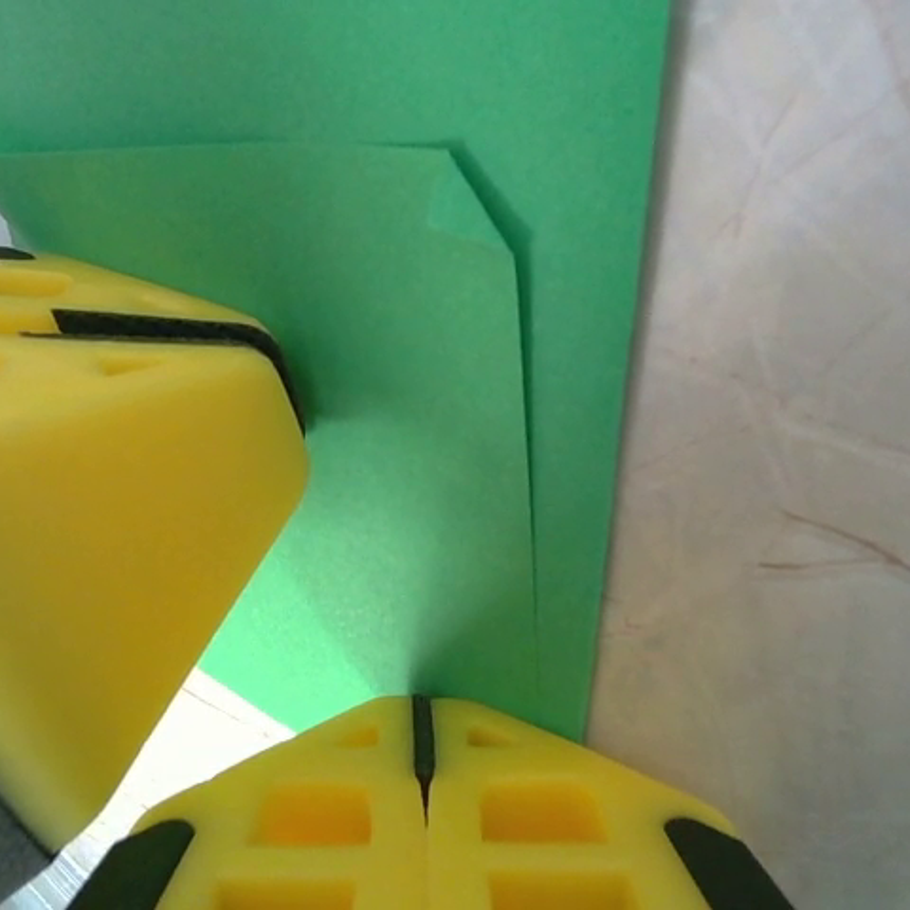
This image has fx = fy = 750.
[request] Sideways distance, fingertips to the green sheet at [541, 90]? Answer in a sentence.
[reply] For the fingers to line up with the green sheet at [541, 90], the hand should shift 0.7 cm to the right.
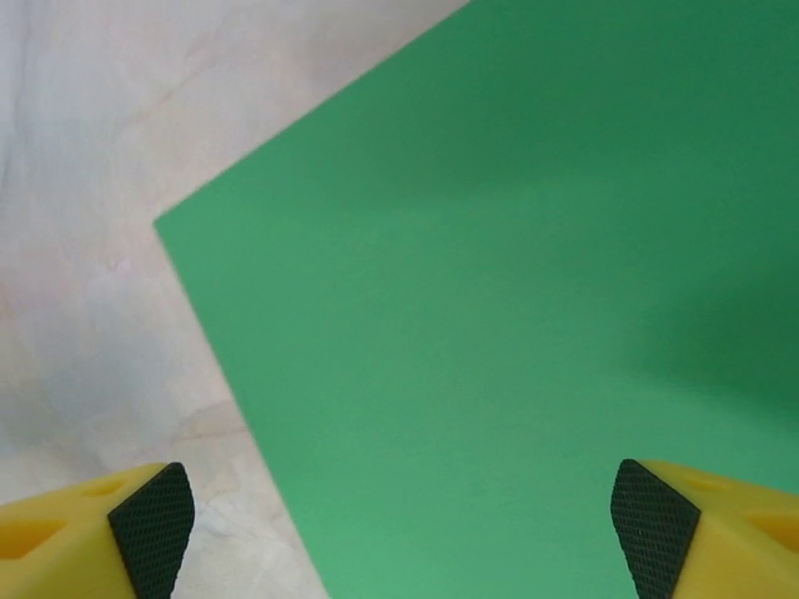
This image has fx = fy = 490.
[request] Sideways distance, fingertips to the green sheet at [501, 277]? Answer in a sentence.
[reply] For the fingers to line up with the green sheet, the hand should shift 2.5 cm to the right.
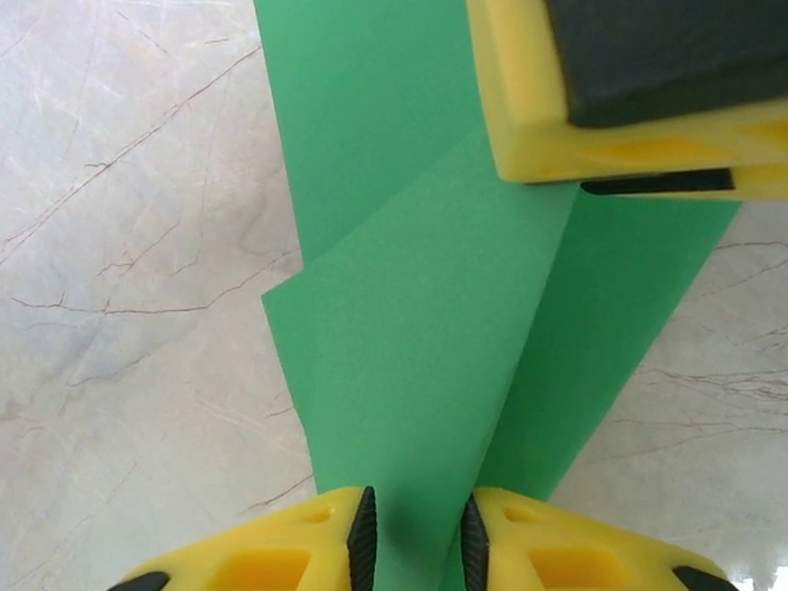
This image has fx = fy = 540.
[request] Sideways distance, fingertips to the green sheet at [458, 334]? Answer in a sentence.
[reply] For the fingers to line up with the green sheet at [458, 334], the hand should shift 0.7 cm to the right.
